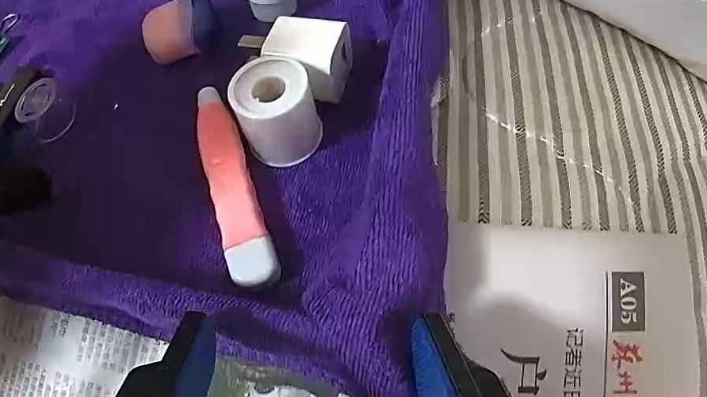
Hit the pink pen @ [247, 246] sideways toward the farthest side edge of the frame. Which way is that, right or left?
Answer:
right
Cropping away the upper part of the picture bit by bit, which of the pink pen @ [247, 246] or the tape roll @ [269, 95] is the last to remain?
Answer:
the pink pen
